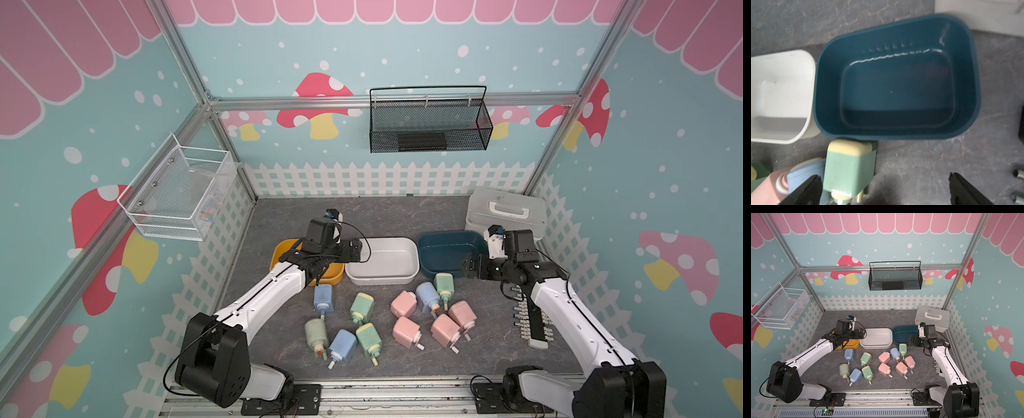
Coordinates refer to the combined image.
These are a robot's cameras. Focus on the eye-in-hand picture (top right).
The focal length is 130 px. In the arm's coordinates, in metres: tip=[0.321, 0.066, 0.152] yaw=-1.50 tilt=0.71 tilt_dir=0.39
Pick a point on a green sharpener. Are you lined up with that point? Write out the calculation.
Green sharpener: pixel (849, 169)
Where the gripper would land, going straight down: (906, 158)
Gap right in the image ≈ -0.067 m
Gap up in the image ≈ -0.006 m
Image right, in the arm's axes = (cos(yaw), sin(yaw)) = (cos(-1.50), sin(-1.50)) = (0.071, -0.997)
Image up, in the arm's axes = (-sin(yaw), cos(yaw)) = (0.997, 0.071)
Move = gap right × image right + gap up × image up = -0.067 × (0.071, -0.997) + (-0.006) × (0.997, 0.071) = (-0.011, 0.066) m
Goal = tip + move = (0.321, 0.066) + (-0.011, 0.066) = (0.310, 0.132) m
Length of the move = √((-0.011)² + 0.066²) = 0.067 m
Lined up (within 0.02 m)? 0.067 ≥ 0.02, so no
